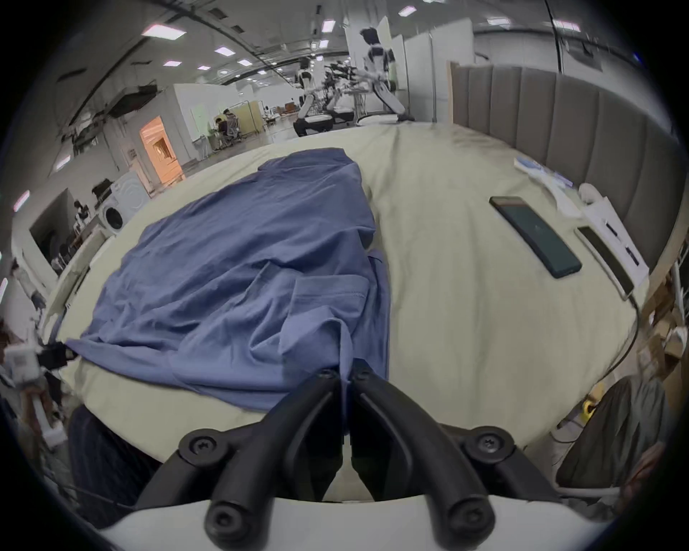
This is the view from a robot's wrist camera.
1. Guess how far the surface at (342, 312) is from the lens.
14 centimeters
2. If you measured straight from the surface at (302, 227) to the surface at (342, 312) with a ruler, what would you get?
14 centimeters
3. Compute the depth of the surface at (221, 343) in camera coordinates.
15 centimeters
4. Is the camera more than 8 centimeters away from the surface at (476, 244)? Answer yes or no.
Yes
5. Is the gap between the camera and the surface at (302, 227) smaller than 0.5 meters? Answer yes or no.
Yes
